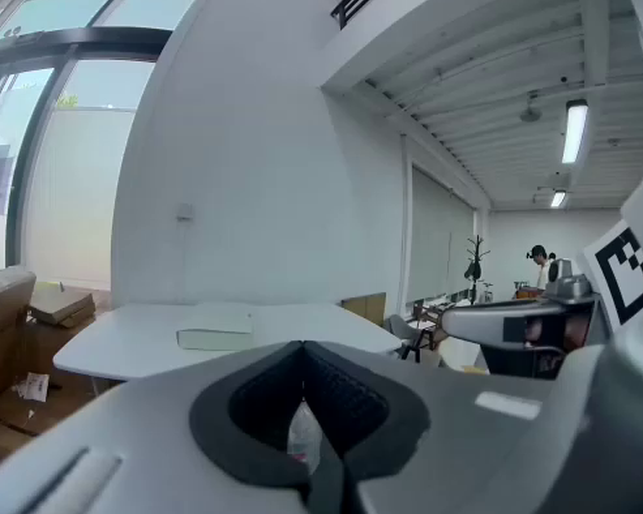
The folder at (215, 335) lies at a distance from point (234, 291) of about 0.53 meters.
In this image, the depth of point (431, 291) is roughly 3.05 meters.
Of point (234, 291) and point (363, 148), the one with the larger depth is point (363, 148).
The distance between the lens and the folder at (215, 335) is 0.55 meters.
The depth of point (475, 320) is 0.14 meters.
